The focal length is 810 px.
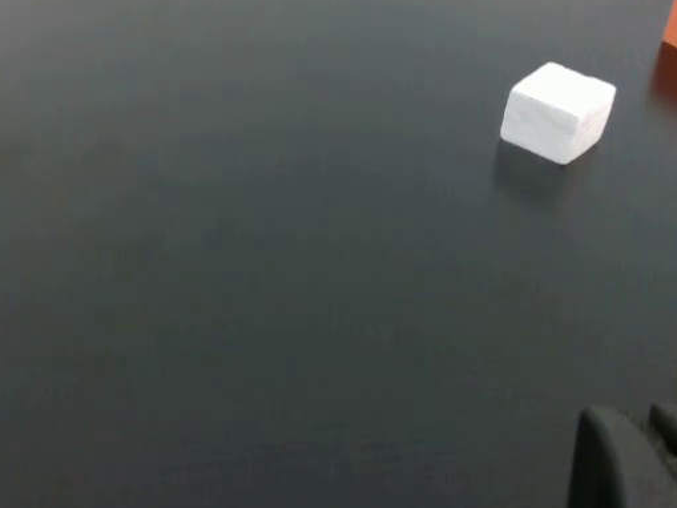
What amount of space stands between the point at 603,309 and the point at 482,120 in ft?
0.457

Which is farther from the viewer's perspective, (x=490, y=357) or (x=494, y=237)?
(x=494, y=237)

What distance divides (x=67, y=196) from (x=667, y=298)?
0.238 metres

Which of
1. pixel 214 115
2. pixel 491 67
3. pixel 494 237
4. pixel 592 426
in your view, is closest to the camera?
pixel 592 426

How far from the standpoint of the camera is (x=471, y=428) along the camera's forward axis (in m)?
0.248

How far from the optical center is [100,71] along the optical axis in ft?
1.387

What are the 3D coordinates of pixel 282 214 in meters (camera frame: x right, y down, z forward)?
(-0.023, -0.016, 0.331)

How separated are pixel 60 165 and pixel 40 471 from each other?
16.2 cm

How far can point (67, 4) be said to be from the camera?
491 mm

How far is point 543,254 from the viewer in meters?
0.319

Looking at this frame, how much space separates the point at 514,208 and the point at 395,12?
8.35 inches

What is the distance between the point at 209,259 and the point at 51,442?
3.68 inches

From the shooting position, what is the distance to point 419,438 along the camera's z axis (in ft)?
0.800

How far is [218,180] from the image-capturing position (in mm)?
348

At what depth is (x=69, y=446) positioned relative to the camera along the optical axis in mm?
235

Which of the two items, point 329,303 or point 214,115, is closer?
point 329,303

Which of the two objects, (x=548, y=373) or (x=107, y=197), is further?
(x=107, y=197)

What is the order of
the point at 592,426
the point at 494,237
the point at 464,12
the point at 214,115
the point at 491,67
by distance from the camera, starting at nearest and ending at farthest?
the point at 592,426 < the point at 494,237 < the point at 214,115 < the point at 491,67 < the point at 464,12

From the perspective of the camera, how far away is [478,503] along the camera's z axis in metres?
0.227

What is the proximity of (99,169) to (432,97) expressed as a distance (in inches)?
6.78

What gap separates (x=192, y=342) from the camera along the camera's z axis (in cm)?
27.1

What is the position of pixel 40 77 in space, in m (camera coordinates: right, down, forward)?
(-0.152, -0.090, 0.414)

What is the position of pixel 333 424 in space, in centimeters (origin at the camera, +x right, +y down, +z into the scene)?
(-0.2, 5.2, 24.6)
